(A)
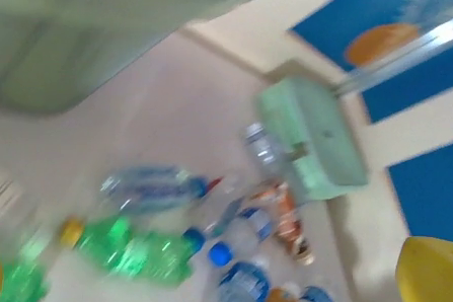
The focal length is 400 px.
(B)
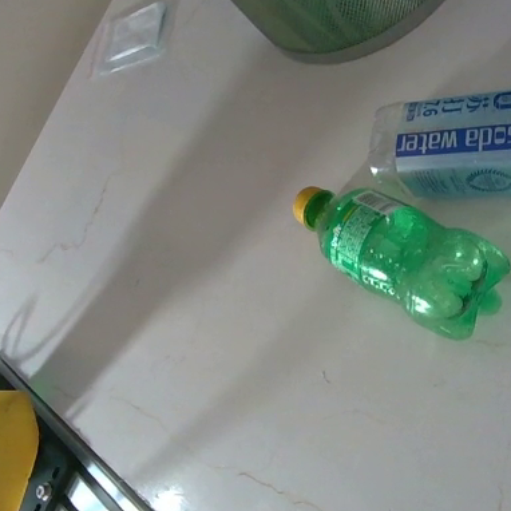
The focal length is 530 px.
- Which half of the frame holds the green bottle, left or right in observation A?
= left
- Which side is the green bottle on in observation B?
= right
